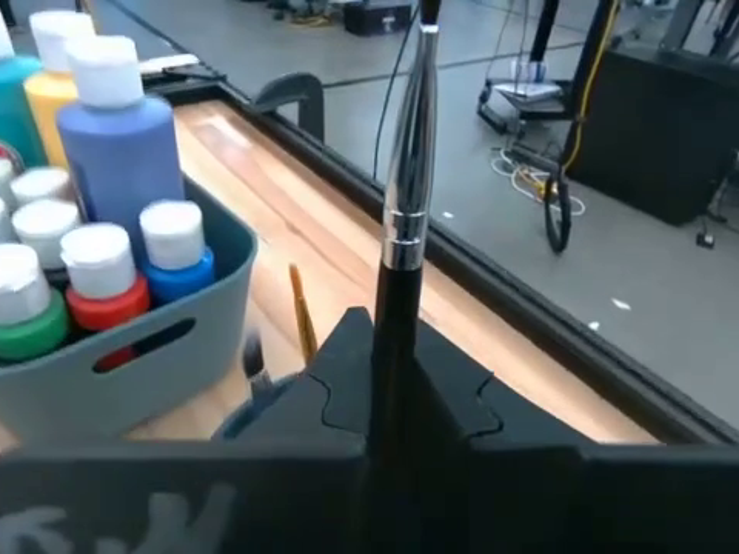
* **lens-to-thin paintbrush located at column 404, row 231 distance:** 0.08 m.
* **distant one of the surface at column 578, row 30, the surface at column 157, row 291:** The surface at column 578, row 30.
* **depth at the surface at column 533, row 205:** 2.18 m.
* **depth at the surface at column 548, row 83:** 2.88 m.
* **the surface at column 51, row 90 distance from lens:** 0.23 m.
* **sensor-to-surface at column 103, row 200 distance:** 0.22 m.
* **the thin paintbrush located at column 404, row 231 distance from the surface at column 578, row 30:** 4.70 m.
* **the surface at column 479, row 110 z-depth:** 2.94 m.
